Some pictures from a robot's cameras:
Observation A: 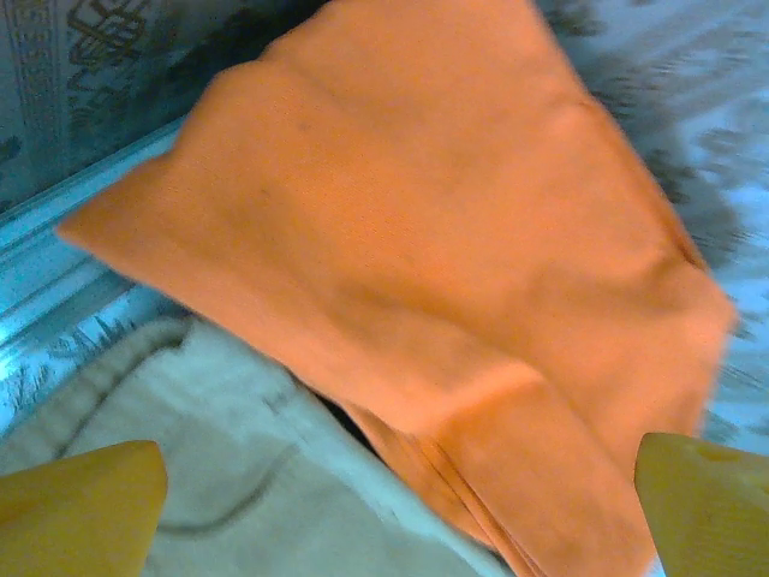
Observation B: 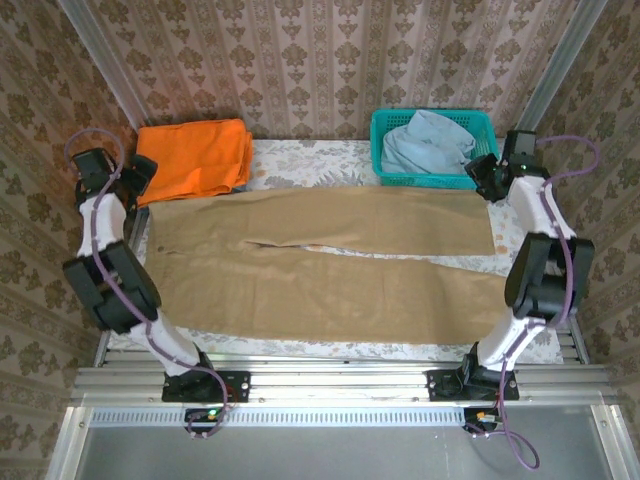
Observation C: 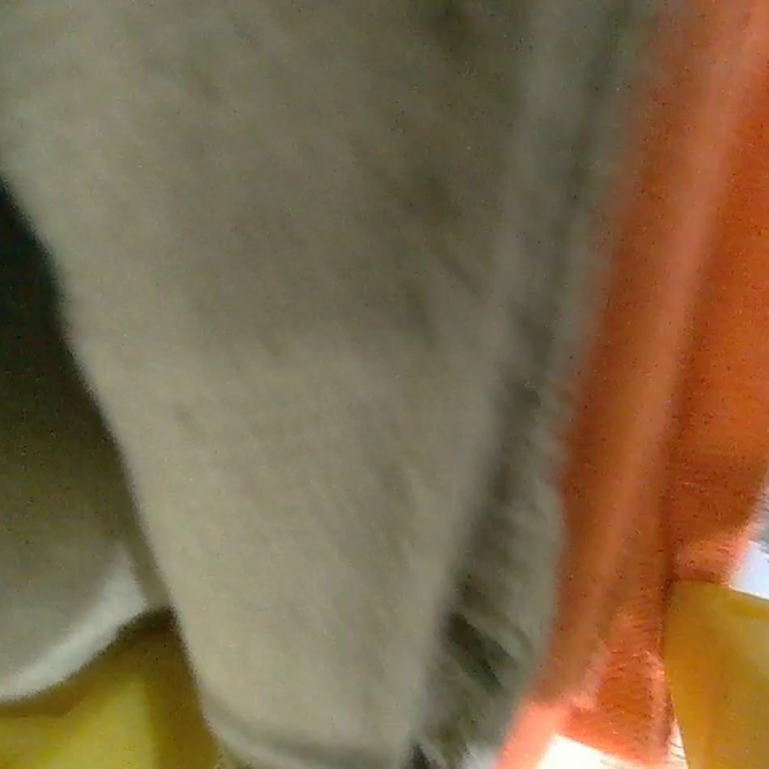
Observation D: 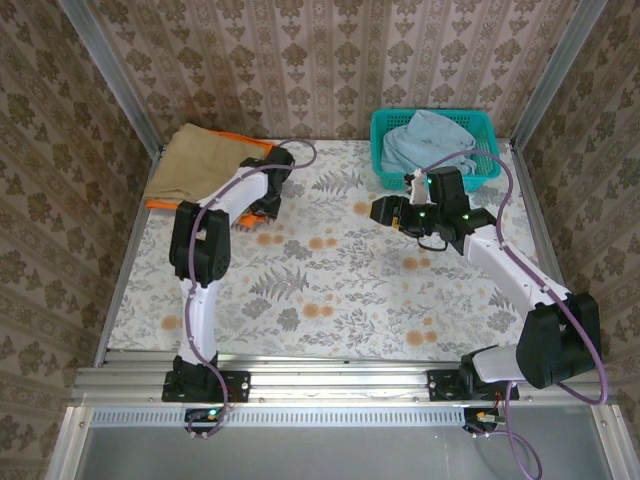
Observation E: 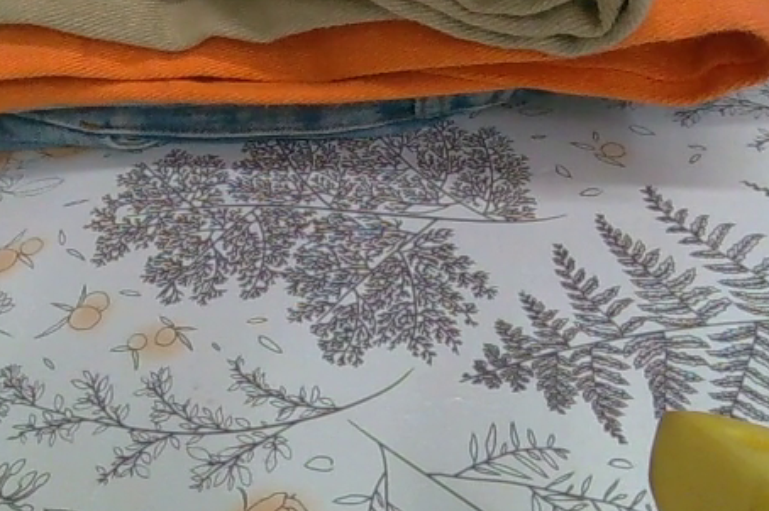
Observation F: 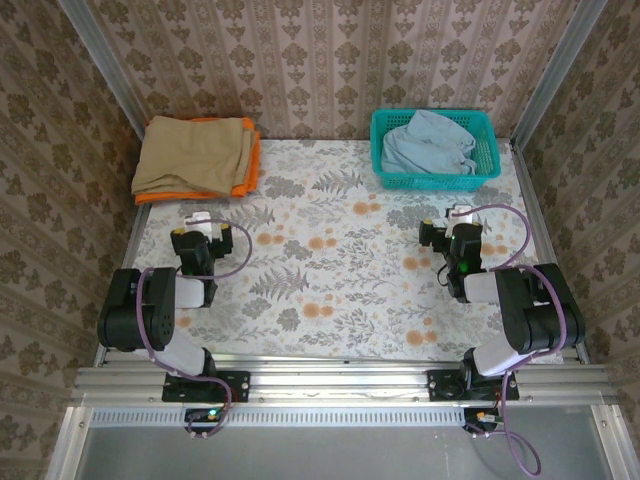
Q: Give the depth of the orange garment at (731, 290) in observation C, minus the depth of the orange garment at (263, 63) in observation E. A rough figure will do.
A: -125 millimetres
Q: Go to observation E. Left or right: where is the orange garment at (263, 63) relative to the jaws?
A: left
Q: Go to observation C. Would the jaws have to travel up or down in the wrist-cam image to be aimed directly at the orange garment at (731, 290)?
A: up
